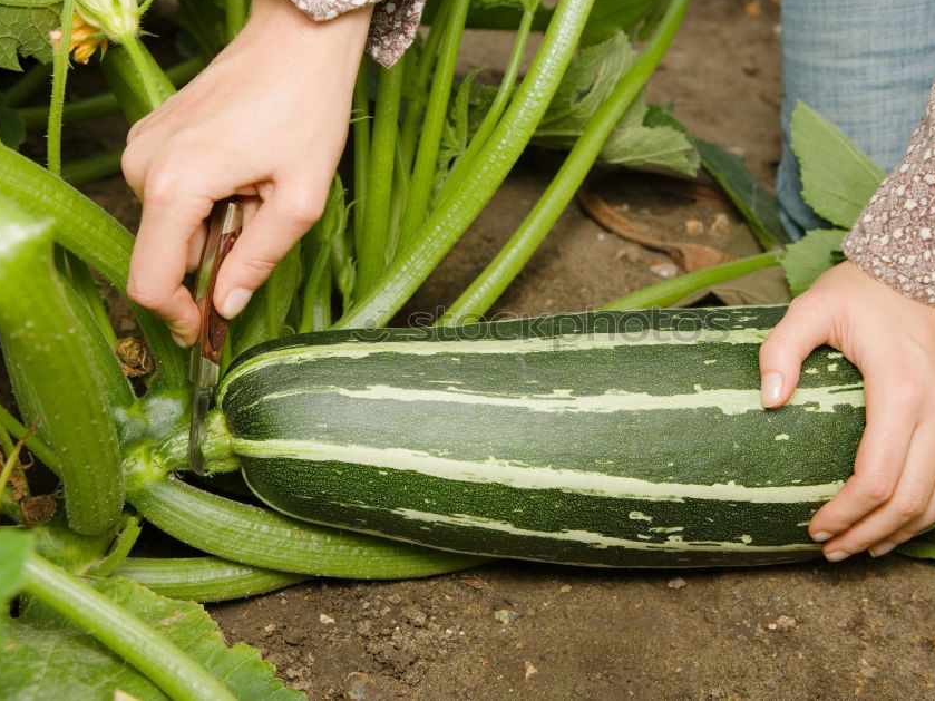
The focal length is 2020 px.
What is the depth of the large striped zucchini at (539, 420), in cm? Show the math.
Opposite edges: (223, 424), (864, 424)
True span ≈ 30.6 cm
Span in the image = 864 - 223 = 641 px
Distance from the camera = focal length * true span / span in the image = 2020 * 30.6 / 641 = 96.4 cm
